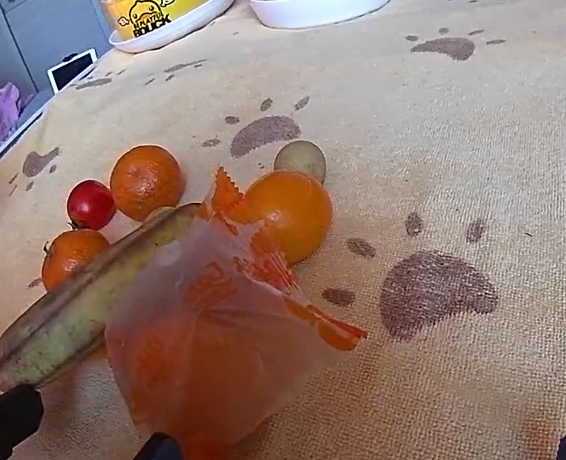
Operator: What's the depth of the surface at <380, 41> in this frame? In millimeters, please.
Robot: 337 mm
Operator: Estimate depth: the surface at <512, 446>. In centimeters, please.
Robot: 11.5 cm
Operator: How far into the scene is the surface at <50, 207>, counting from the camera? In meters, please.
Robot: 0.315 m
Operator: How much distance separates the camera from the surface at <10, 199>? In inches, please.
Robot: 14.0 in
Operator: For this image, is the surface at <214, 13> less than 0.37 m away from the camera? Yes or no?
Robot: no
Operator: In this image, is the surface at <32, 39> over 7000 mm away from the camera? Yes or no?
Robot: no
